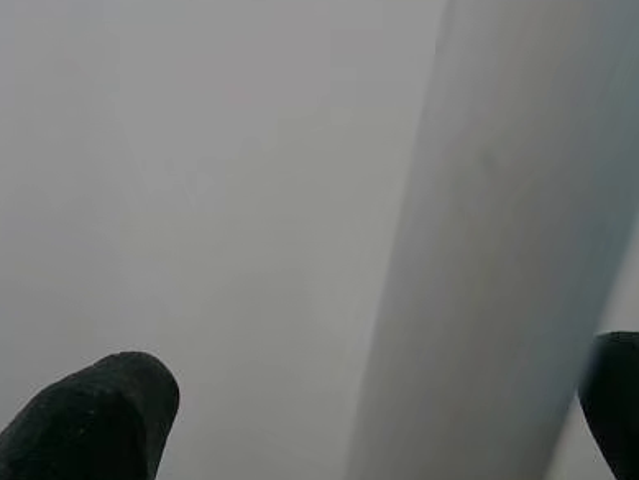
the spot at [40, 133] depth value = 0.82 m
distance between the spot at [40, 133] and the spot at [457, 462] = 0.83 m
viewer distance to the spot at [101, 429] = 0.07 m
the spot at [457, 462] z-depth = 0.08 m
camera depth of the spot at [628, 364] = 0.08 m
the spot at [87, 438] distance from lens = 0.07 m
the spot at [151, 457] z-depth = 0.09 m
